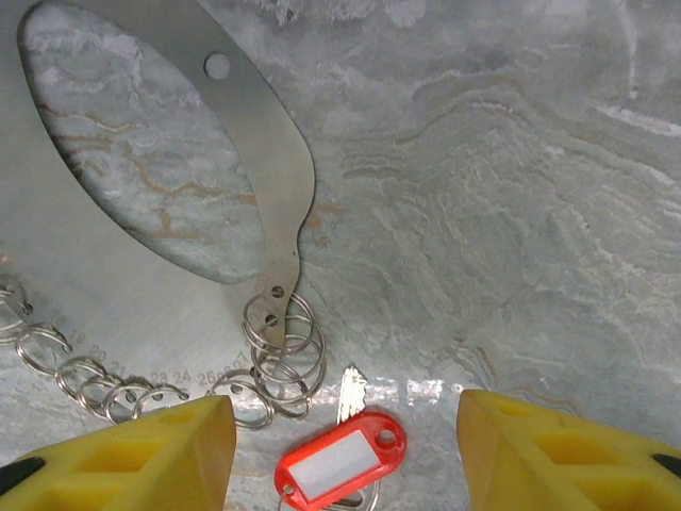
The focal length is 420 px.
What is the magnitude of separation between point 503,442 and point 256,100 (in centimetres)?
11.6

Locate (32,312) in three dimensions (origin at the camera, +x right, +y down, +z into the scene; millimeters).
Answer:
(-115, 21, 153)

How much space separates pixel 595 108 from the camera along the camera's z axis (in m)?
0.118

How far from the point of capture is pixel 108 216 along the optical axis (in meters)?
0.144

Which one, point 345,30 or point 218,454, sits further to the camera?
point 345,30

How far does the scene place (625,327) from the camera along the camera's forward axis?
12.4 cm

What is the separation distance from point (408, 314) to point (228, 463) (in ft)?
0.225

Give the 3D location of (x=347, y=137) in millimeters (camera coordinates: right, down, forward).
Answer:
(2, -37, 129)

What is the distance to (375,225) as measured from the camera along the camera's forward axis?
0.432 ft

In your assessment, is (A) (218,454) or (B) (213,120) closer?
(A) (218,454)

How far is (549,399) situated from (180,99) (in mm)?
153

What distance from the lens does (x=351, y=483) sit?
5.52 inches

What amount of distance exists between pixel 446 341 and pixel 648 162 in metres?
0.078

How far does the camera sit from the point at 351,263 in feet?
0.440

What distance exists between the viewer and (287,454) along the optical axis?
144 millimetres

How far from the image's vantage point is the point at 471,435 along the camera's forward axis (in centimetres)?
8.4

